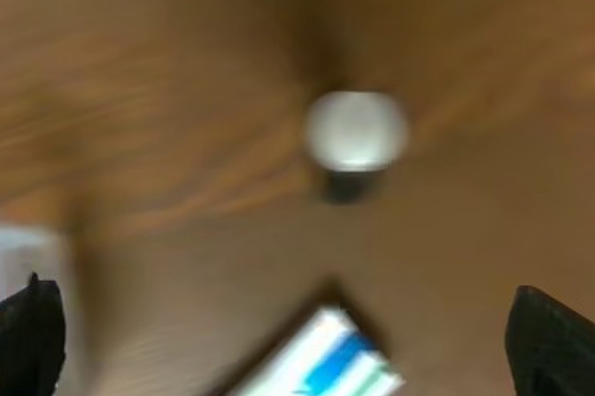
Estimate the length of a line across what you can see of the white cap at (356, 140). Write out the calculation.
Real span ≈ 3.0 cm
Edge pixels: (356, 92), (356, 170)
Apparent span = 170 - 92 = 78 px
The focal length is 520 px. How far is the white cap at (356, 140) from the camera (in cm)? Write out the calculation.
Depth = focal length * real span / apparent span = 520 * 3.0 / 78 = 20.0 cm
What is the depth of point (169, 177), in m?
0.309
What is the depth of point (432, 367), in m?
0.287
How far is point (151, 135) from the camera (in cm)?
31.4
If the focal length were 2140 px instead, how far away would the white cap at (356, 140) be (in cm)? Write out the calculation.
Depth = focal length * real span / apparent span = 2140 * 3.0 / 78 = 82.3 cm
